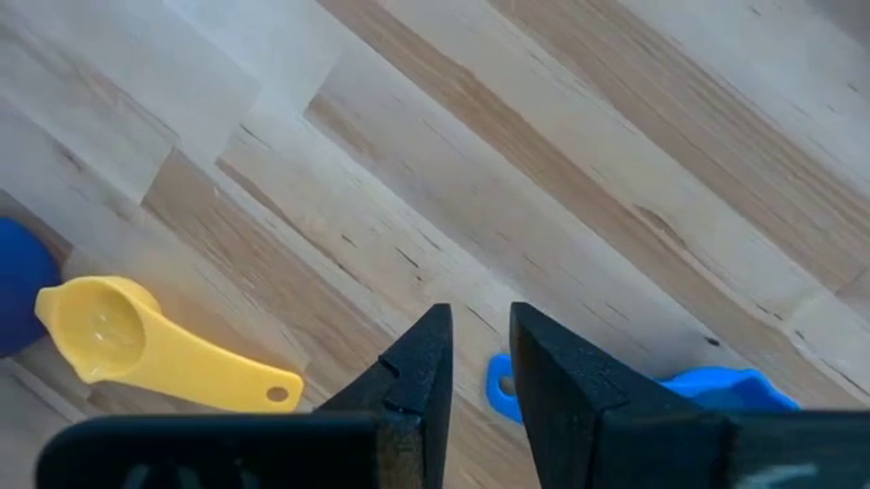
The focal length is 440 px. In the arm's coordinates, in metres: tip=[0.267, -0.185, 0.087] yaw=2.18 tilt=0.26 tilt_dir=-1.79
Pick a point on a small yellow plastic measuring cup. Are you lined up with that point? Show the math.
Small yellow plastic measuring cup: at (123, 345)
Spot straight below the gripper: (504, 251)
Error right in the picture ≈ -0.197 m
Error up in the picture ≈ -0.055 m
Picture right, in the arm's axes = (cos(yaw), sin(yaw)) = (cos(2.18), sin(2.18)) = (-0.572, 0.820)
Picture up, in the arm's axes = (-sin(yaw), cos(yaw)) = (-0.820, -0.572)
Move = error right × picture right + error up × picture up = -0.197 × (-0.572, 0.820) + (-0.055) × (-0.820, -0.572) = (0.158, -0.130) m
Target = tip + move = (0.267, -0.185) + (0.158, -0.130) = (0.425, -0.315) m
Length of the move = √(0.158² + (-0.130)²) = 0.205 m
Lined up (within 0.02 m)? 0.205 ≥ 0.02, so no
